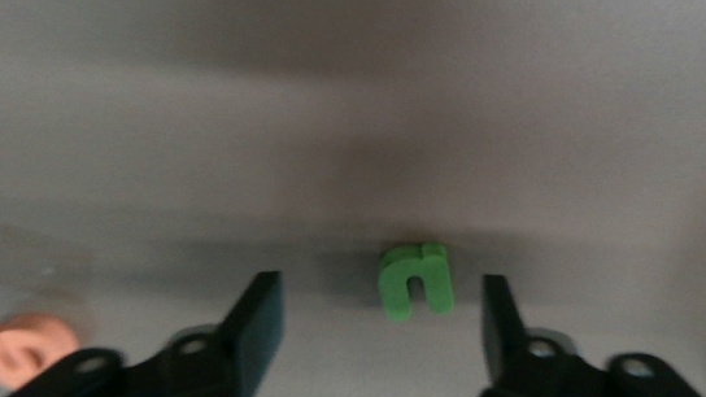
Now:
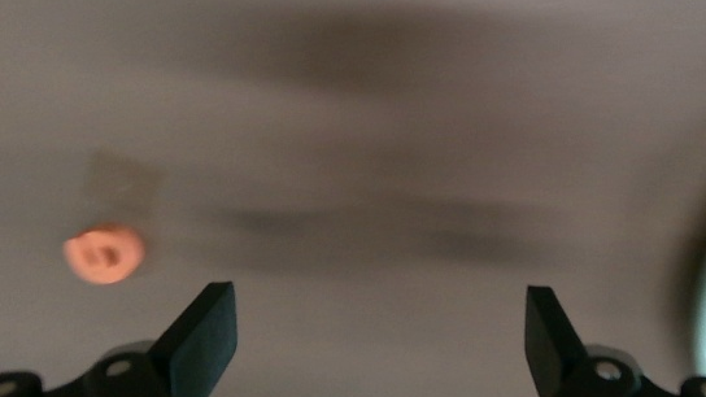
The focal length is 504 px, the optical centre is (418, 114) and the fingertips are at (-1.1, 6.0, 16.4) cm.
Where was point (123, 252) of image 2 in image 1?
[50, 351]
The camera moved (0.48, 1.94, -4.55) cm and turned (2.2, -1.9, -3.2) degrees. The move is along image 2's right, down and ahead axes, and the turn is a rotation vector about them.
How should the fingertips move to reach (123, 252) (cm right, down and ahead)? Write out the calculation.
Match in image 1: (50, 351)
Lens distortion: small
With the camera's turn undone = (50, 351) rotated by (-2.2, 1.9, 3.2) degrees = (56, 349)
Shift in y = 349 - 252 = 97 px
Pixels from centre = 349 - 114 = 235 px
Depth = (focal length × move down - pixels from centre × move ahead) / shift = (504 × 1.94 - 235 × (-4.55)) / 97 = (977.76 - (-1069.25)) / 97 = 2047.01 / 97 = 21.1 cm
Right of the camera ≈ -12.5 cm
Down from the camera ≈ 5.8 cm
Offset = (right, down, depth) - fingertips = (-12.5, 5.8, 21.1) - (-1.1, 6.0, 16.4) = (-11.4, -0.2, 4.7) cm
Would the fingertips close on that exact spot? no
